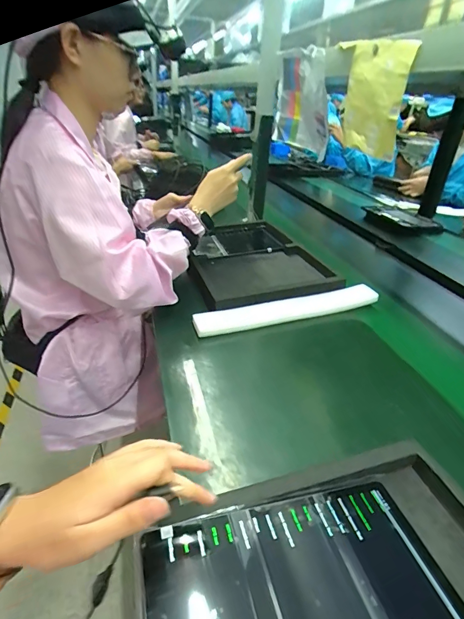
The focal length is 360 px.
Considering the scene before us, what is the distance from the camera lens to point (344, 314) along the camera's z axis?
715 mm

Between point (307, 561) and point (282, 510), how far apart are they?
0.048 meters

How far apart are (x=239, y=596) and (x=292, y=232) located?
114.1cm

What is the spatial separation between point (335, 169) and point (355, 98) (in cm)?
155.2

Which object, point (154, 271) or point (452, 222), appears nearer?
point (154, 271)

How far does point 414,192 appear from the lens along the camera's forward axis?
5.558 ft

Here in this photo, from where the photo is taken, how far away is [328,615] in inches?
10.99

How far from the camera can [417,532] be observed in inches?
13.81

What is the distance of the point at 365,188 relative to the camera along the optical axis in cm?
209.5

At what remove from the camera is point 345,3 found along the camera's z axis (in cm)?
170.5

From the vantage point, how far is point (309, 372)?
25.08 inches

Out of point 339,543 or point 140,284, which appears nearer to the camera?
point 339,543

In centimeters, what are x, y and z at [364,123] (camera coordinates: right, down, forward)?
(23.4, -33.0, 63.5)

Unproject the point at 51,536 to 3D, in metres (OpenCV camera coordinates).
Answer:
(-0.125, 0.157, 0.248)

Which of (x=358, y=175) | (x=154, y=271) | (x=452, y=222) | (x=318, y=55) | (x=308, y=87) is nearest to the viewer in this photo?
(x=154, y=271)

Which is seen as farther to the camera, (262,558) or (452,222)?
(452,222)

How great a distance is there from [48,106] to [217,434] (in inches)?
23.78

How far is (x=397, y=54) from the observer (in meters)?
0.529

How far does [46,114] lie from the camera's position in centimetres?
62.7

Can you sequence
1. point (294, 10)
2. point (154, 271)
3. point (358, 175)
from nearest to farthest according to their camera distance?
point (154, 271) < point (294, 10) < point (358, 175)

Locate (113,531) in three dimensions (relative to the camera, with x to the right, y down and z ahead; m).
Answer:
(-0.083, 0.156, 0.251)

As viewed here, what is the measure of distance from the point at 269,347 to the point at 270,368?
0.045m

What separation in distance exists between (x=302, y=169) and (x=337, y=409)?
1759 millimetres
